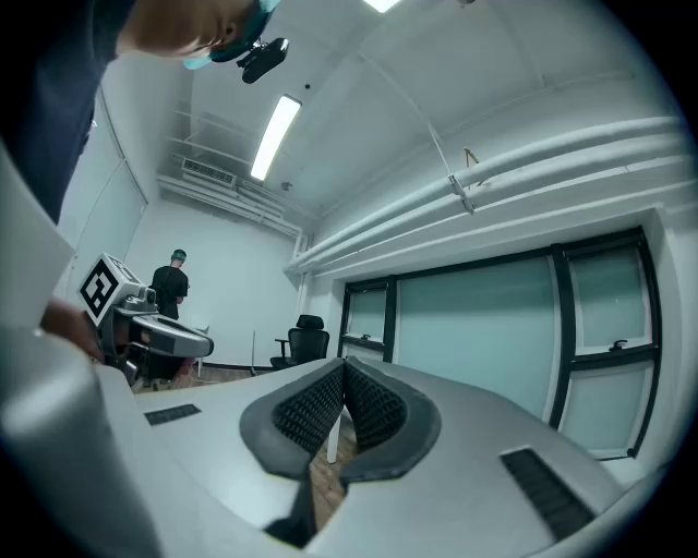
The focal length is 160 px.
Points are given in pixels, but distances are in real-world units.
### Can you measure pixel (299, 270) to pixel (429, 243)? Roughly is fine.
roughly 225cm

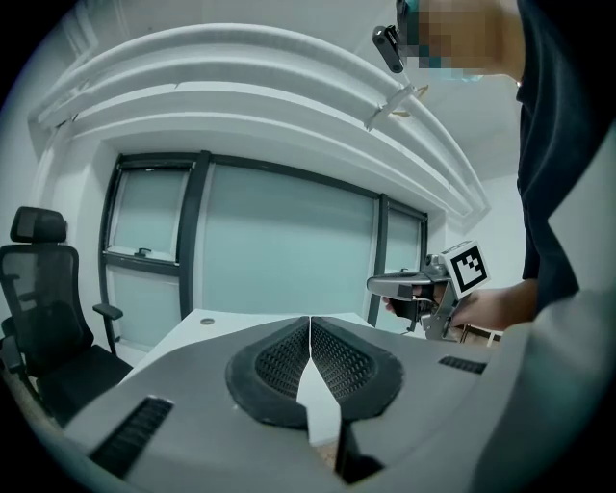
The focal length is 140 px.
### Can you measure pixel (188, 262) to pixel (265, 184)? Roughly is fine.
roughly 82cm

